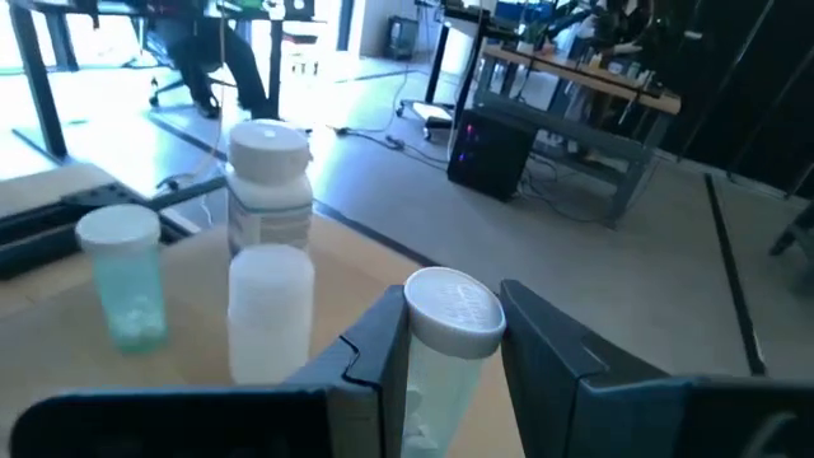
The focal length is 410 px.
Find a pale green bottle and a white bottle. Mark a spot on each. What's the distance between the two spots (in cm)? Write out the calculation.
Pale green bottle: at (122, 280), depth: about 16.8 cm
White bottle: at (270, 312), depth: about 15.8 cm
Difference in the image plane: about 6.6 cm
Depth difference = 16.8 - 15.8 = 1.0 cm
Distance = sqrt(difference in the image plane^2 + depth difference^2) = sqrt(6.6^2 + 1.0^2) = 6.7 cm
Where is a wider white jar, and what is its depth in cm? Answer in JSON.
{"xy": [270, 180], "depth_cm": 20.5}
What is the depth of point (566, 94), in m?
3.772
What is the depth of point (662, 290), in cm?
220.8
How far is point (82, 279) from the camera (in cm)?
39.8
